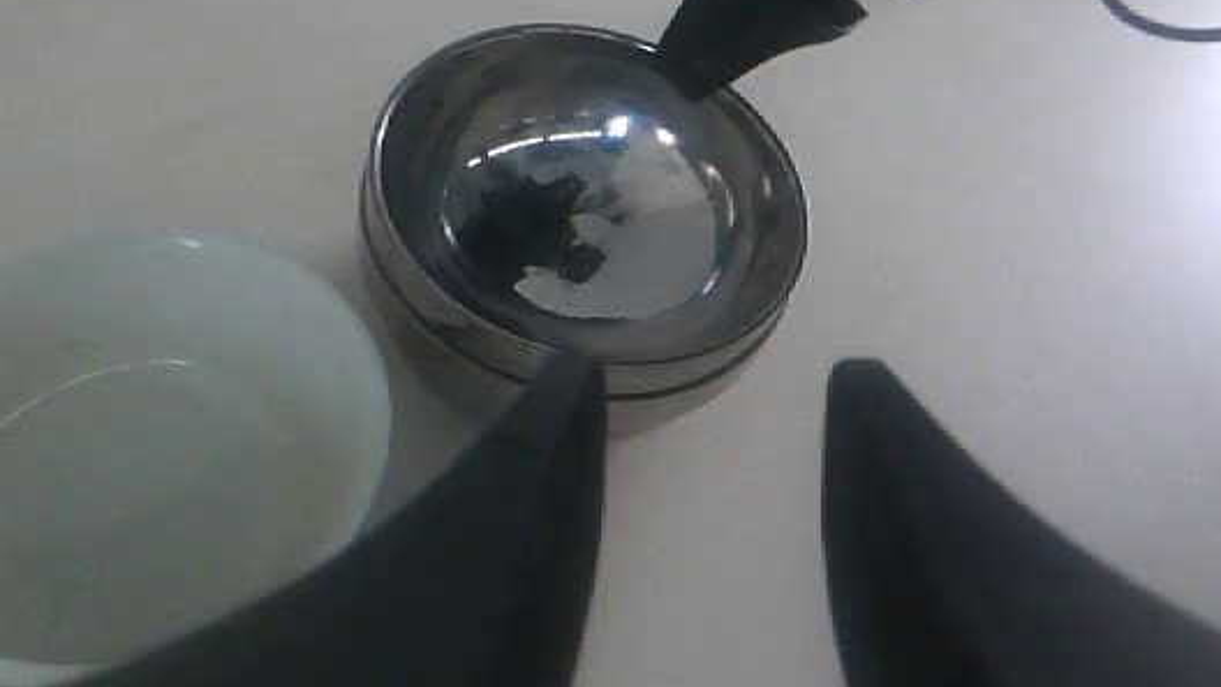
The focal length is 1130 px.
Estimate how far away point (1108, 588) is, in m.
0.075
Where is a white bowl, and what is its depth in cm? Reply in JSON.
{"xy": [197, 394], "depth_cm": 35.1}
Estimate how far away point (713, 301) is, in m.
0.370
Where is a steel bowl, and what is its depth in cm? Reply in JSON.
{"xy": [558, 204], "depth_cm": 38.6}
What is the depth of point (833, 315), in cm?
45.2
